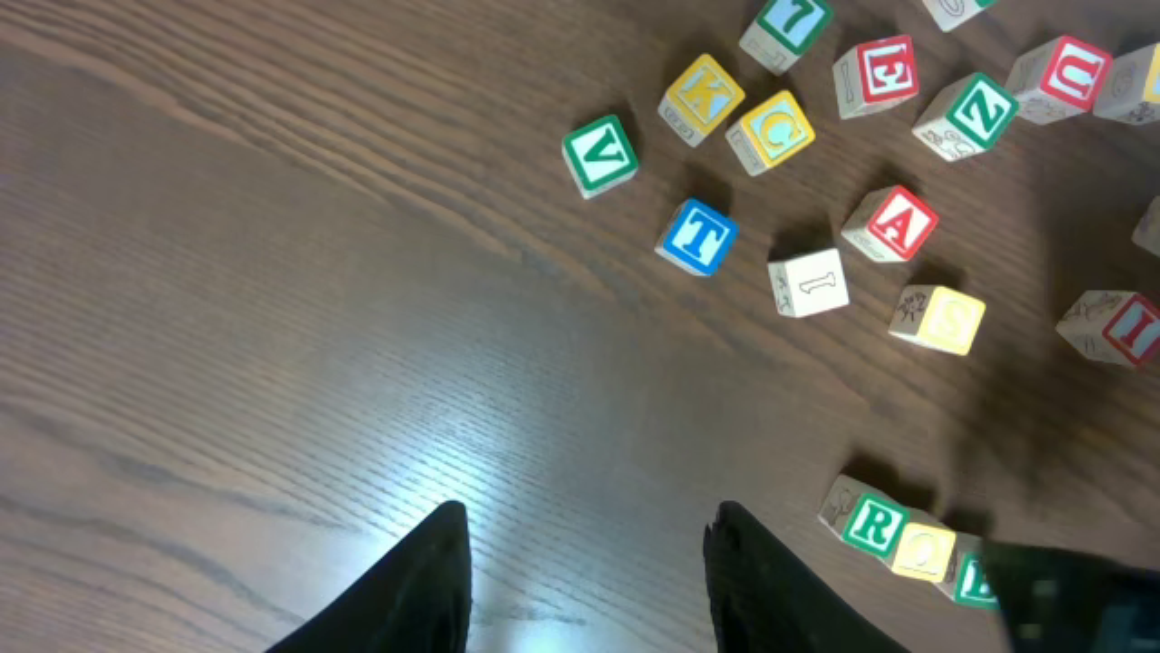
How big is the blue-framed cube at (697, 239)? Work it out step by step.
Physical size ≈ 3.2 cm
Opposite edges: (682, 266), (714, 211)
Size in pixels = √((714 - 682)² + (266 - 211)²) = 64 px
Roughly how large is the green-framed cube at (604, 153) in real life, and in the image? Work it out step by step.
Physical size ≈ 3.4 cm
Opposite edges: (570, 171), (630, 141)
Size in pixels = √((630 - 570)² + (171 - 141)²) = 67 px
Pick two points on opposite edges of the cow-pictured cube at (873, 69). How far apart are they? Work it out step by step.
Physical size ≈ 3.3 cm
Opposite edges: (868, 44), (882, 109)
Size in pixels = √((882 - 868)² + (109 - 44)²) = 66 px
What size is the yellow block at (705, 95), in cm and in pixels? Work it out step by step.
Physical size ≈ 3.0 cm
Opposite edges: (683, 73), (726, 116)
Size in pixels = √((726 - 683)² + (116 - 73)²) = 61 px
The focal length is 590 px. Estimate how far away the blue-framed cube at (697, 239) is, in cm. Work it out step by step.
Distance = focal length · physical size / size in pixels = 590 · 3.2 / 64 = 29.5 cm
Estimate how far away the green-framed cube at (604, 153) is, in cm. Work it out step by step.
Distance = focal length · physical size / size in pixels = 590 · 3.4 / 67 = 29.9 cm
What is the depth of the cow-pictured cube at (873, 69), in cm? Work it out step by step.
Distance = focal length · physical size / size in pixels = 590 · 3.3 / 66 = 29.5 cm
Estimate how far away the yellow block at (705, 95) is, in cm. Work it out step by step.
Distance = focal length · physical size / size in pixels = 590 · 3.0 / 61 = 29.0 cm
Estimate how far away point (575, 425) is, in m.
0.338
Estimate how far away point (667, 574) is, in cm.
34.8
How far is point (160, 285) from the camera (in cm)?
32.4
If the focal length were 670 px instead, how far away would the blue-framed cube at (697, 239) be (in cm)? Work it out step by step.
Distance = focal length · physical size / size in pixels = 670 · 3.2 / 64 = 33.5 cm
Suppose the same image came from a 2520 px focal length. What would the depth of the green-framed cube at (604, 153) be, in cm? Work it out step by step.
Distance = focal length · physical size / size in pixels = 2520 · 3.4 / 67 = 127.9 cm
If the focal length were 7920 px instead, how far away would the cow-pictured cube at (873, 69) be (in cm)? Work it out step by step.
Distance = focal length · physical size / size in pixels = 7920 · 3.3 / 66 = 396.0 cm
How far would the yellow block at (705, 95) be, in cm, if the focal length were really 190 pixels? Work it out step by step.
Distance = focal length · physical size / size in pixels = 190 · 3.0 / 61 = 9.3 cm
